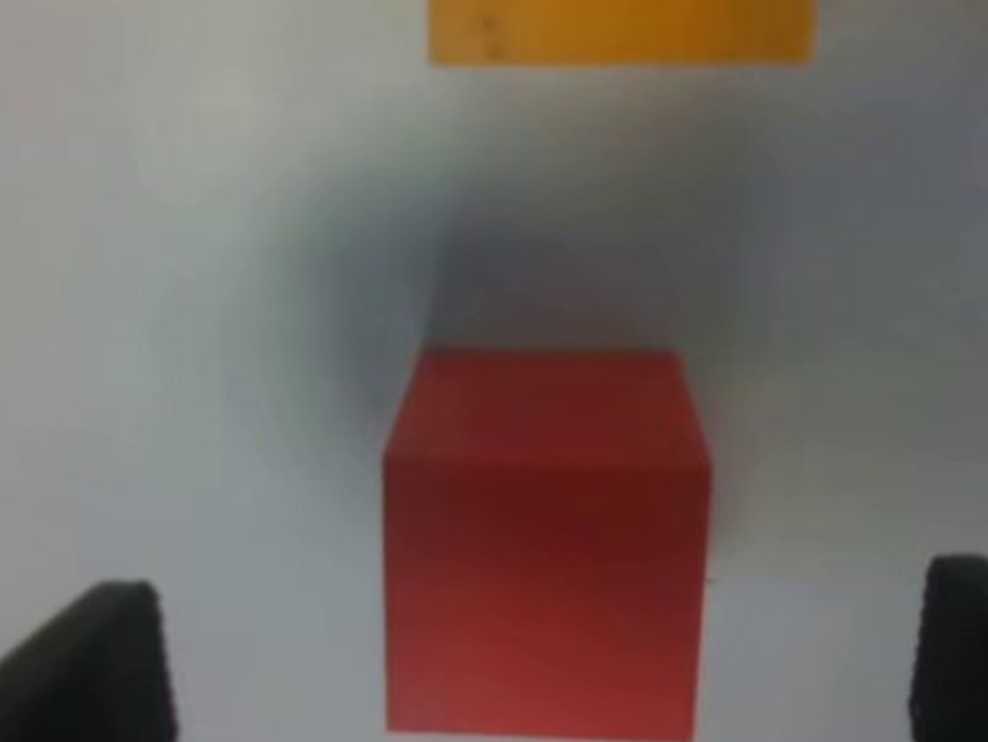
Along the gripper's pointing direction, the red cube located at (550, 474) lies ahead of the fingertips by nine millimetres.
In the wrist camera frame, the gripper points at the red cube located at (550, 474) by going up.
Seen from the wrist camera, the red cube located at (550, 474) is offset from the fingertips by four millimetres to the right.
